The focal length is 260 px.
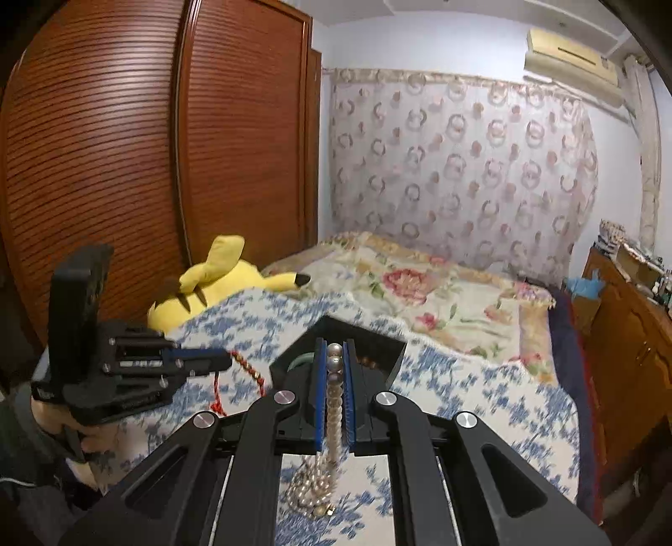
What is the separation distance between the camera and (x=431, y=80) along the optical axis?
1.46 m

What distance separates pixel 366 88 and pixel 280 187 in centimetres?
139.3

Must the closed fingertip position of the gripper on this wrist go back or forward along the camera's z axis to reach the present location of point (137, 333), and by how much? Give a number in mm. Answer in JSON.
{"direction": "forward", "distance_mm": 55}

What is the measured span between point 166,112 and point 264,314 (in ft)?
2.65

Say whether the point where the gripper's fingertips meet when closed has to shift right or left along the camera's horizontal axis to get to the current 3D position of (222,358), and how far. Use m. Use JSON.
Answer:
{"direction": "left", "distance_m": 0.097}

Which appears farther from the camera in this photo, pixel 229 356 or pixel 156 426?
pixel 156 426

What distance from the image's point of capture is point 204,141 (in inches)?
30.11

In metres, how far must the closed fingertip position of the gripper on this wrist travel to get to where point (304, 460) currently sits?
0.19

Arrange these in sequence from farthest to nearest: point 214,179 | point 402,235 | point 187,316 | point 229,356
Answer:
point 402,235 → point 214,179 → point 187,316 → point 229,356

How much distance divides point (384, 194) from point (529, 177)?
48.63 inches

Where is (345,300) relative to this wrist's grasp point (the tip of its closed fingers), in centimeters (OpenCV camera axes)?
(3.9, 2.3, 79.9)

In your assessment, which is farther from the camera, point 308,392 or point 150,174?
point 150,174

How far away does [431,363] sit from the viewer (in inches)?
14.21

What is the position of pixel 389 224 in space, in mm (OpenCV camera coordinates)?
(481, -516, 2176)

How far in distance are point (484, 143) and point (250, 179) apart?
1.67m

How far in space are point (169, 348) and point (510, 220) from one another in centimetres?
213.4

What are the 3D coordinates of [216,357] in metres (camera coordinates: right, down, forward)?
(-0.100, 0.063, 0.197)

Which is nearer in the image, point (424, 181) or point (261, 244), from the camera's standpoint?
point (261, 244)

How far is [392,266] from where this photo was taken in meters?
1.32

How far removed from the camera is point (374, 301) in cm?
101.4

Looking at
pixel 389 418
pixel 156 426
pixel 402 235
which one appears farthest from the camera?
pixel 402 235

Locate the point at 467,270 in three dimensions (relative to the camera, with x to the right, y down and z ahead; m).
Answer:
(0.722, -0.072, 1.280)

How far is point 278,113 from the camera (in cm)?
102.3

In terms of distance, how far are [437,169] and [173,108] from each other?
181.2 centimetres

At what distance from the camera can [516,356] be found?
0.71 m

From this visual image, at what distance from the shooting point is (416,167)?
185.0cm

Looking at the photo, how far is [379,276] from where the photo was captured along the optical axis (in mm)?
1212
